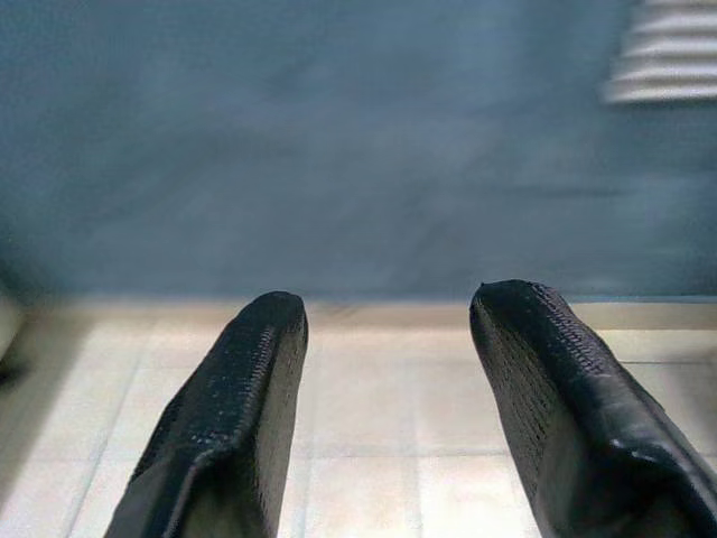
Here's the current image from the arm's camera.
Is the gap between the camera and pixel 258,346 smaller than 20 centimetres? True or false?
True.
closer to camera: pixel 15,272 or pixel 503,284?
Pixel 503,284.
Where along the depth axis is pixel 44,382, counting from the camera?
89.2 centimetres.
Pixel 266,380 or pixel 484,509: which one is nearer the camera?
Pixel 266,380.
